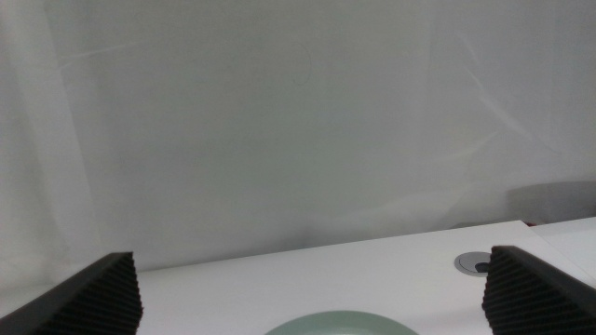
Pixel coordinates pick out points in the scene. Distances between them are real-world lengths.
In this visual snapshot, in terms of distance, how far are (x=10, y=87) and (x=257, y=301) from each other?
0.406 m

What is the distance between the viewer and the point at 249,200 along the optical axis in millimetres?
609

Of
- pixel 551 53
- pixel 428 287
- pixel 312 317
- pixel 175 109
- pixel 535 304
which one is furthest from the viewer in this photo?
pixel 551 53

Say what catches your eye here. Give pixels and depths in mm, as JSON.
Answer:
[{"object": "pale green bowl", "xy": [340, 322], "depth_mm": 422}]

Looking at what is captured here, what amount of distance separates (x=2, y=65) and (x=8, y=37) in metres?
0.035

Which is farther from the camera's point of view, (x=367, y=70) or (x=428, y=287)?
(x=367, y=70)

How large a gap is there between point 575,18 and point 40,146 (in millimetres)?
748

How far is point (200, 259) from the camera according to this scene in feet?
2.054

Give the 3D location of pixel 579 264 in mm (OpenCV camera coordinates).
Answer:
(341, 119, 511)

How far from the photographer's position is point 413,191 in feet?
2.090

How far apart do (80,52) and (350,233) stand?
1.453ft

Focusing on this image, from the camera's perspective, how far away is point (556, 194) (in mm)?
671

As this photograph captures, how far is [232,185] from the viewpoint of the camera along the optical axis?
0.599 metres

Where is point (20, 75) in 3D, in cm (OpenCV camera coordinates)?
(-34.5, -11.3, 52.6)

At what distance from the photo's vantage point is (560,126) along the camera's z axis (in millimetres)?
638

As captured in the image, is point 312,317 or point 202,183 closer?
point 312,317

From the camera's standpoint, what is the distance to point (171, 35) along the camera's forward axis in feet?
1.752

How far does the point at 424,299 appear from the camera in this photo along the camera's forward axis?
1.535 feet
